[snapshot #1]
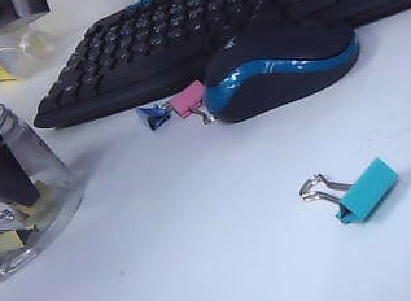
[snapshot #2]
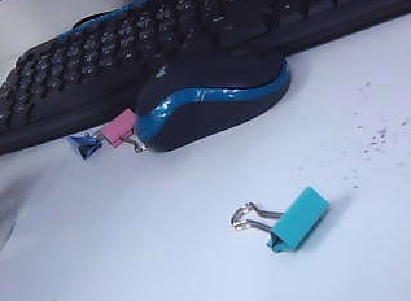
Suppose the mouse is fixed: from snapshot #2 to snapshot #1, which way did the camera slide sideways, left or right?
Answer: left
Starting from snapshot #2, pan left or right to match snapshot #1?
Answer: left
